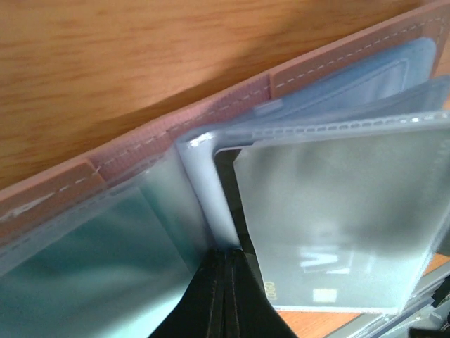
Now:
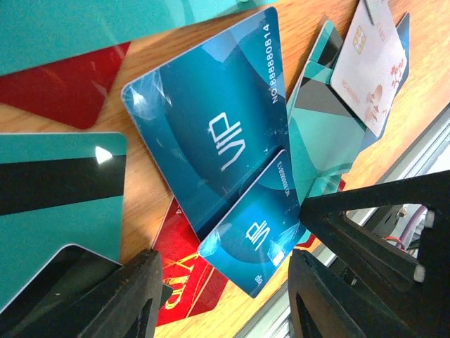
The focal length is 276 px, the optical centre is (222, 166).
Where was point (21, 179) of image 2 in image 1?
out of view
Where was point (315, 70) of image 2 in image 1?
out of view
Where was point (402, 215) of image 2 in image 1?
out of view
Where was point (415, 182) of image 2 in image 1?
moved
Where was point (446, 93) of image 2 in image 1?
out of view
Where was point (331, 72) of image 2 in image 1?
out of view
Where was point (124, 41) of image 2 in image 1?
out of view
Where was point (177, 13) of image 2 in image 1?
out of view
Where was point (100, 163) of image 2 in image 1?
out of view
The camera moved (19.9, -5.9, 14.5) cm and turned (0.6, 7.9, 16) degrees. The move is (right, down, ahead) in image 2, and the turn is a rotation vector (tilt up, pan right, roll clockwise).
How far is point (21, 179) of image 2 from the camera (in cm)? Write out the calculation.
Same point in image 1: out of view, so can't triangulate
Depth by eye ≈ 6.0 cm
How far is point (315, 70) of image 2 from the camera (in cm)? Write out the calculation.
Same point in image 1: out of view, so can't triangulate
Depth by eye ≈ 11.5 cm
